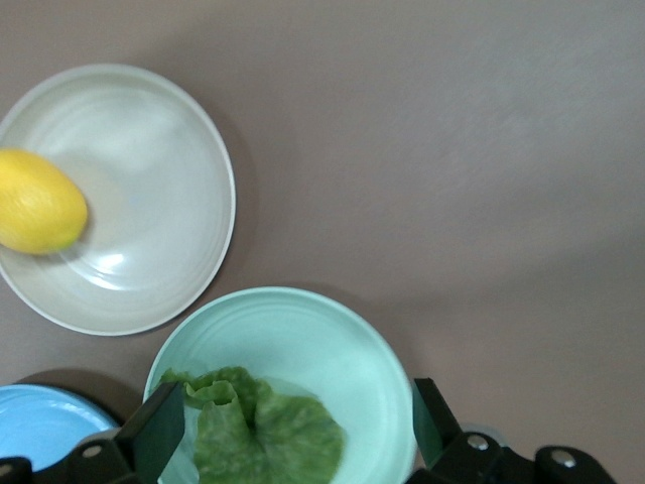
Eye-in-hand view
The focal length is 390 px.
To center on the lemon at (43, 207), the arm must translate left.
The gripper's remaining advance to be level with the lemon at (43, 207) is 0.117 m.
